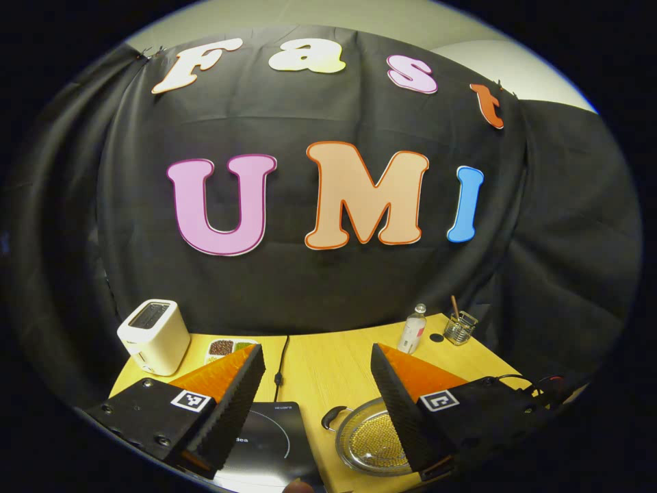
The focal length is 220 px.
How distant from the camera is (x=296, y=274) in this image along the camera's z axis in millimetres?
588

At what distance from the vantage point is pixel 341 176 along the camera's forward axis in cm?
51.1

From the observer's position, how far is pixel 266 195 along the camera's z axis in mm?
504

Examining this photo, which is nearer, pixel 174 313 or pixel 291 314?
pixel 174 313

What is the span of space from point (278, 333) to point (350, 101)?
0.811 m

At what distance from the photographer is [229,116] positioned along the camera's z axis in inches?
16.77

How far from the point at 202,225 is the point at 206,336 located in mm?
392

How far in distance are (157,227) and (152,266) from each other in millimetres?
141

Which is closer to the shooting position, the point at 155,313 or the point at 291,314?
the point at 155,313

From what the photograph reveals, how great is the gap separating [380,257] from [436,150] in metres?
0.402

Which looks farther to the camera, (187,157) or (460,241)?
(460,241)

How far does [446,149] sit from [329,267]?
1.781ft

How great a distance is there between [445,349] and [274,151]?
80.7 centimetres

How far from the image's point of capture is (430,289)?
2.295 ft

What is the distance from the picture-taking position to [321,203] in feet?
1.731

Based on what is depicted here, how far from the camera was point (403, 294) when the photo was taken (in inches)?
26.93

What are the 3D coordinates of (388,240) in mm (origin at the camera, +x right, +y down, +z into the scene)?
(168, -19, 596)

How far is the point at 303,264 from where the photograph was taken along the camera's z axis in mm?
580

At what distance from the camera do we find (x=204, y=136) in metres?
0.429

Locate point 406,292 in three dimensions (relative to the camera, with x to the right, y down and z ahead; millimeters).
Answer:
(260, 170, 681)

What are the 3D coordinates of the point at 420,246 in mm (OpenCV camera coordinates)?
(282, 0, 628)
